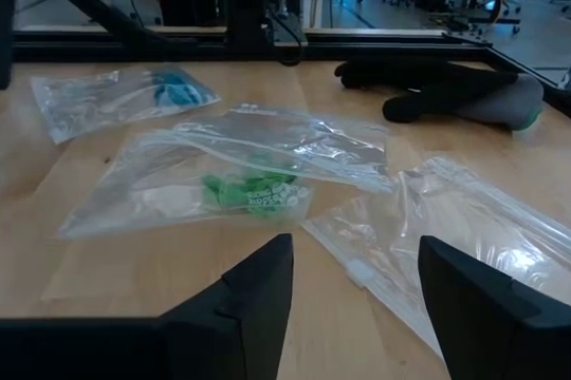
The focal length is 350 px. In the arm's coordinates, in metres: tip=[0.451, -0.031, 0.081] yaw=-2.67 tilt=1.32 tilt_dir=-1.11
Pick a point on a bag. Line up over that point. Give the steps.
Bag: pixel (89, 103)
Going straight down, the gripper lands at: (333, 377)
Gap right in the image ≈ -0.241 m
Gap up in the image ≈ 0.253 m
Image right, in the arm's axes = (cos(yaw), sin(yaw)) = (cos(-2.67), sin(-2.67)) = (-0.891, -0.454)
Image up, in the arm's axes = (-sin(yaw), cos(yaw)) = (0.454, -0.891)
Move = gap right * image right + gap up * image up = -0.241 * (-0.891, -0.454) + 0.253 * (0.454, -0.891) = (0.330, -0.116) m
Target = tip + move = (0.451, -0.031) + (0.330, -0.116) = (0.781, -0.147) m
Distance to move = sqrt(0.330^2 + (-0.116)^2) = 0.350 m
Already lined up (within 0.02 m)? 0.350 >= 0.02, so no
